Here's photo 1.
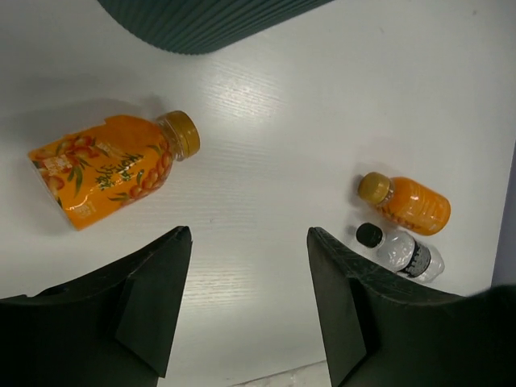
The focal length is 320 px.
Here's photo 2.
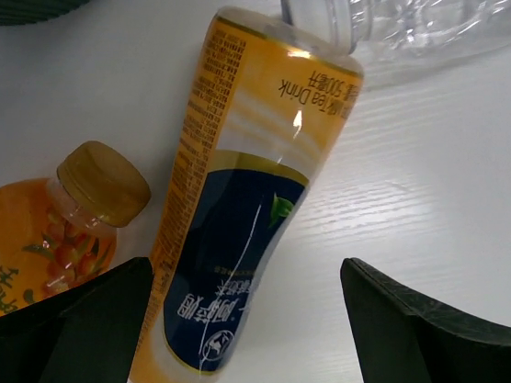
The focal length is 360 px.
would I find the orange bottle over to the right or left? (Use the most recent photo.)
Left.
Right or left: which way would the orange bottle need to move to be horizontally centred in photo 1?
Left.
